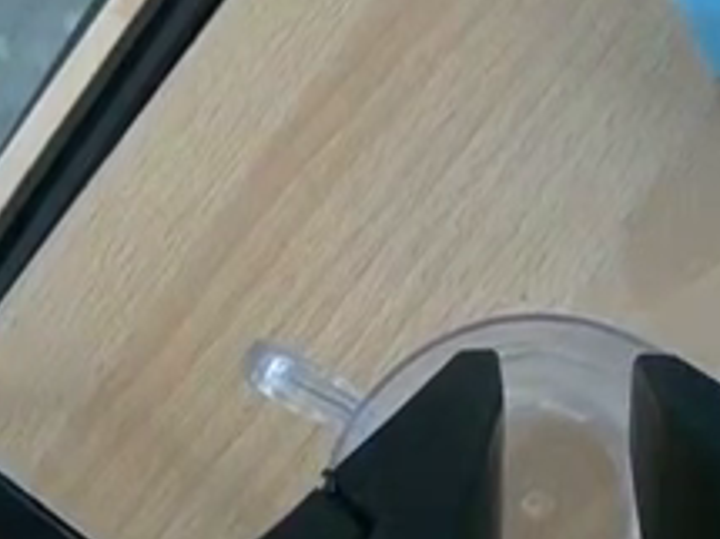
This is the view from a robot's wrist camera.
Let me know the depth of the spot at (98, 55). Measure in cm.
About 42.1 centimetres
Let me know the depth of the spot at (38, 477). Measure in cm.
About 26.8 centimetres
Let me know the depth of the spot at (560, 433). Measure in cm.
About 24.9 centimetres
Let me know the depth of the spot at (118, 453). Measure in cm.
About 26.6 centimetres
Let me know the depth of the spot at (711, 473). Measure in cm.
About 7.7 centimetres
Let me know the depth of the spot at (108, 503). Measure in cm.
About 26.5 centimetres
